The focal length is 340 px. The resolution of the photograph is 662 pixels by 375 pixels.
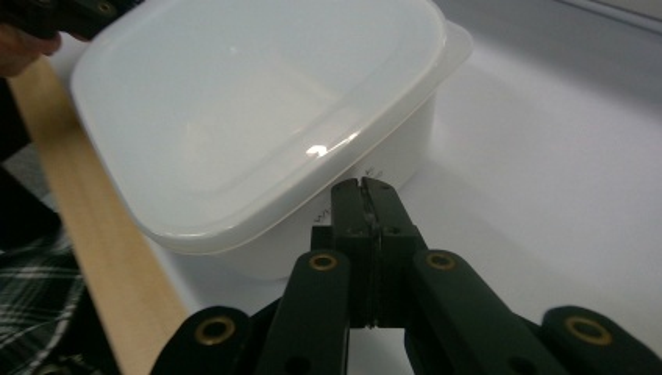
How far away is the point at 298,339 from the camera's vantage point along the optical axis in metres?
0.051

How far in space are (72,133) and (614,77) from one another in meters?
0.309

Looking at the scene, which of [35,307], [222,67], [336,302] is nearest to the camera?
[336,302]

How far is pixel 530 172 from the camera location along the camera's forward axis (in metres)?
0.142

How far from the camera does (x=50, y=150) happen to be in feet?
0.731

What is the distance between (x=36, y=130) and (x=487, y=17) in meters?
0.304

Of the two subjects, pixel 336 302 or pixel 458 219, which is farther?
pixel 458 219

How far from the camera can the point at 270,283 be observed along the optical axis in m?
0.140

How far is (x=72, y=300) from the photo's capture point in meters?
0.223

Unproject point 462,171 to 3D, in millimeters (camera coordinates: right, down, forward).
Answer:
(58, -7, 149)

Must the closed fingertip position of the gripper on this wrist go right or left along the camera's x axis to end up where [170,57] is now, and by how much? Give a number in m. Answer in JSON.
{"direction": "left", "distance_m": 0.070}

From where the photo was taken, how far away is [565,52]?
0.165m

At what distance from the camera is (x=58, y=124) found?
0.766ft

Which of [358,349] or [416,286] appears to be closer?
[416,286]

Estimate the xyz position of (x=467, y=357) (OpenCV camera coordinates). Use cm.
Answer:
(2.0, 2.4, 4.8)

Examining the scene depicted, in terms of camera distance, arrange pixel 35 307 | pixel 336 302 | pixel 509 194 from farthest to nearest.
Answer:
1. pixel 35 307
2. pixel 509 194
3. pixel 336 302

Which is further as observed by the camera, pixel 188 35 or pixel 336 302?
pixel 188 35

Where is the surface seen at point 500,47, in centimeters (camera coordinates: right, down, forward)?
(8.8, -7.2, 17.5)

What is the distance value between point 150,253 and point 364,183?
0.397 ft

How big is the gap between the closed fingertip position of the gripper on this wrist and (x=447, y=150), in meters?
0.066

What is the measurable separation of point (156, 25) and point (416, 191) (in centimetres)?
12.6

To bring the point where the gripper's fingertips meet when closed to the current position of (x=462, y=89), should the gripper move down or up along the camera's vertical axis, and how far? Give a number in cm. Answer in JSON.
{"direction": "up", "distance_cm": 5.5}

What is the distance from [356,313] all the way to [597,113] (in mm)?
144

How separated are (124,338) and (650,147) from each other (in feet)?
0.777

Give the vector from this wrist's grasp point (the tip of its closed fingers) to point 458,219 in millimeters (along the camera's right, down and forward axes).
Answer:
(44, 7, 28)

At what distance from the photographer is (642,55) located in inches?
6.09

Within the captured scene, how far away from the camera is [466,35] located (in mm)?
183
